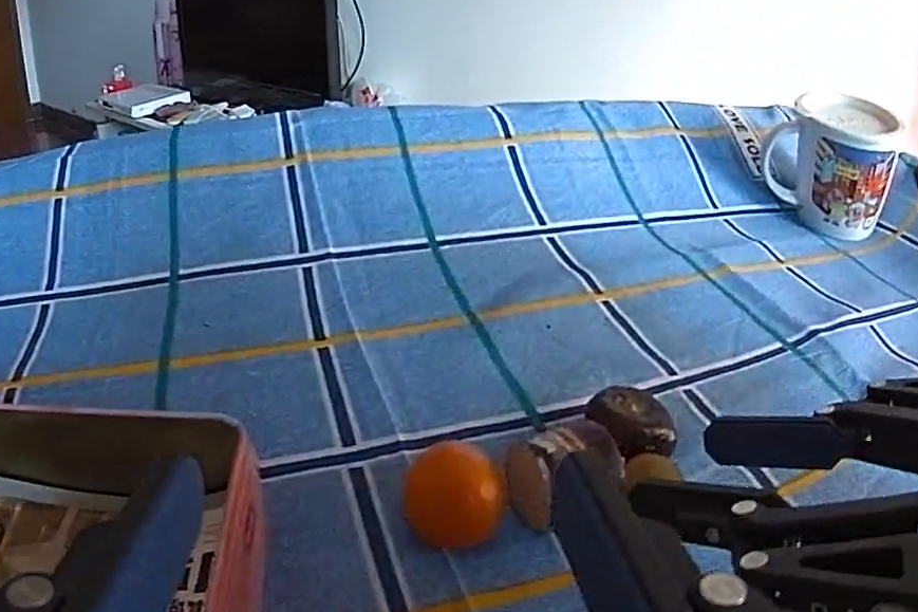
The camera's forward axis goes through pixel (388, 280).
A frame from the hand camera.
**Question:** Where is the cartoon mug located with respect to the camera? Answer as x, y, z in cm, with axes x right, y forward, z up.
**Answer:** (34.6, 38.1, 9.2)

